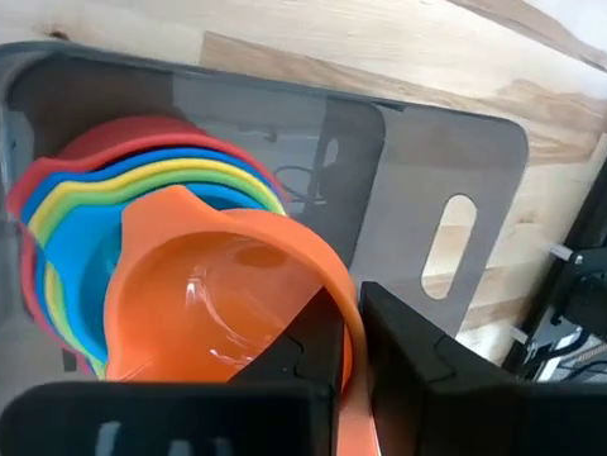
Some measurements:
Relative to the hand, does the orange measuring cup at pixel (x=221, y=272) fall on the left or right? left
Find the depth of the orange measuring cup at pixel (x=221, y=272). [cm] 10.8 cm or so.
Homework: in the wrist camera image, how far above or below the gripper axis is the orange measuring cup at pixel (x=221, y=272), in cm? Should be 0.7 cm up.
